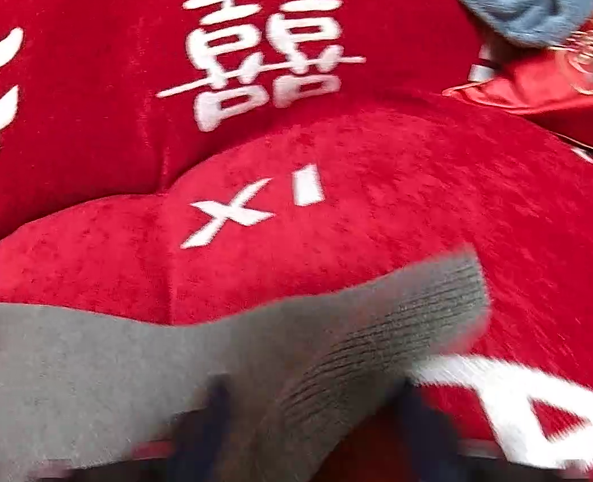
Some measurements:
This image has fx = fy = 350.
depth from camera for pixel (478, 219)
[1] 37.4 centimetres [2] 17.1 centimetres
[2]
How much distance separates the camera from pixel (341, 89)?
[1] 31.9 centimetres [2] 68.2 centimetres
[1]
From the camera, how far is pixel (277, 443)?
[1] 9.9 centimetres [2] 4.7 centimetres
[1]
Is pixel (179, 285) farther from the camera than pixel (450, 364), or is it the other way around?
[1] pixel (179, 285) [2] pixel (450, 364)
[1]
